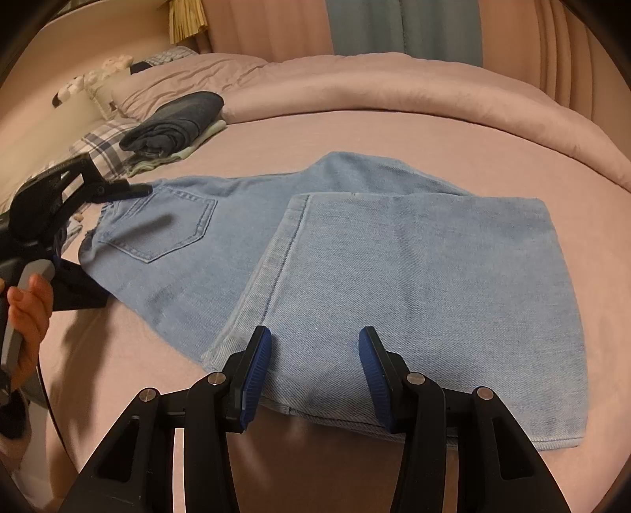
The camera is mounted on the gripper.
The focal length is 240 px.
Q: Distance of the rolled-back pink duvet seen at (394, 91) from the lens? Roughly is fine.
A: It's 35 centimetres away.
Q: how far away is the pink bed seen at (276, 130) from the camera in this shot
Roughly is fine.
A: Around 38 centimetres.
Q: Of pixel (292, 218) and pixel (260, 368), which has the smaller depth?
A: Pixel (260, 368), by the look of it.
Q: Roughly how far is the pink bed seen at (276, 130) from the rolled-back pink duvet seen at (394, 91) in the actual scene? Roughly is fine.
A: About 24 centimetres apart.
